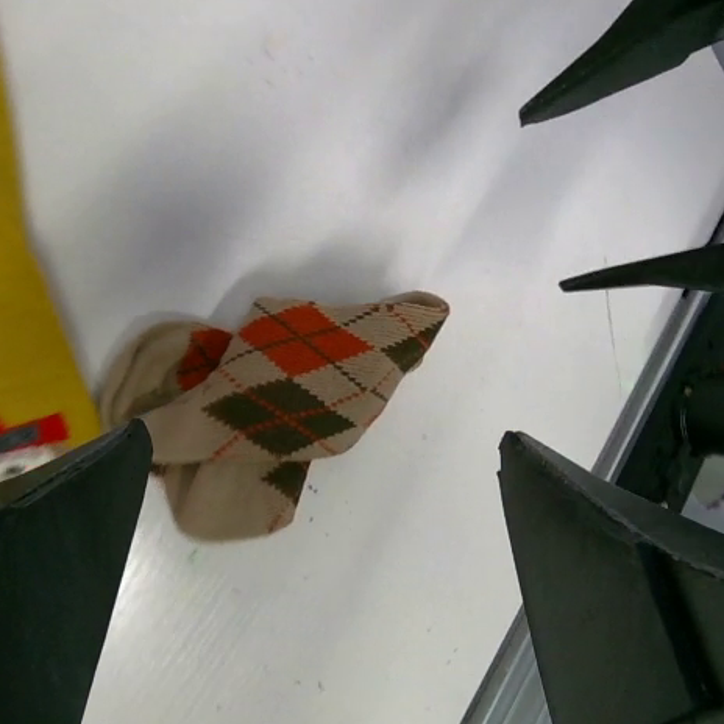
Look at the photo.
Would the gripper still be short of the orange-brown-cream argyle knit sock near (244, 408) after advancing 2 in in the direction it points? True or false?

True.

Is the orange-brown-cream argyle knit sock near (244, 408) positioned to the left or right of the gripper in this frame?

Left.

